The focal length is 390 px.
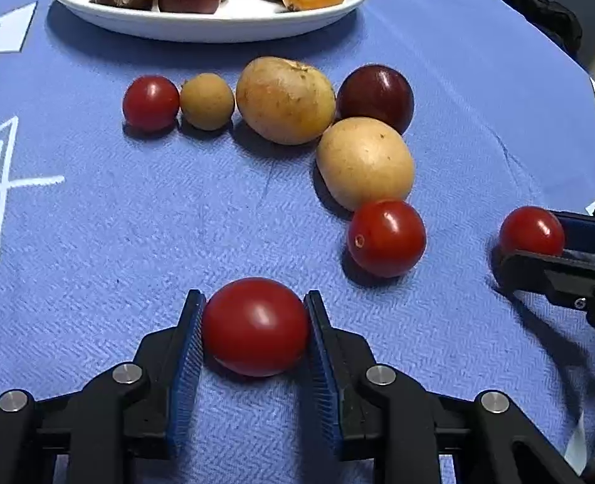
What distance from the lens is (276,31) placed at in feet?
0.662

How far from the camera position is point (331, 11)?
0.204 meters

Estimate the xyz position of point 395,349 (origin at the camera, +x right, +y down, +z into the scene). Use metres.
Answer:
(0.037, 0.040, 0.138)

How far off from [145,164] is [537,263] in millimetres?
176

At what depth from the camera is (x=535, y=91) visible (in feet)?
0.935

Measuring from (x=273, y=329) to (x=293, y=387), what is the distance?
0.032 m

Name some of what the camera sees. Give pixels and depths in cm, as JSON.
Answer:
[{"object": "red tomato", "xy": [255, 326], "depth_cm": 10.3}]

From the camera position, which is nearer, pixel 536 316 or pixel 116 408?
pixel 116 408

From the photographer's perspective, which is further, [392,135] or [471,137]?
[471,137]

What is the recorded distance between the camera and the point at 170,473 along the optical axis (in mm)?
99

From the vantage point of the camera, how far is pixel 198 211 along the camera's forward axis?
15.3 centimetres

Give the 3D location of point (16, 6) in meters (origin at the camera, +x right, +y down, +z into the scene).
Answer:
(-0.238, -0.198, 0.218)

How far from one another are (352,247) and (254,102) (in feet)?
0.239

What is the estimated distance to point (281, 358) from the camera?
106 mm

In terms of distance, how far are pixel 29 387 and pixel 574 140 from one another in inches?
15.10

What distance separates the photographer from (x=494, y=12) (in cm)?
38.8

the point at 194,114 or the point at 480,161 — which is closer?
the point at 194,114

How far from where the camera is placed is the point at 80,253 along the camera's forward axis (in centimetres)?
13.1
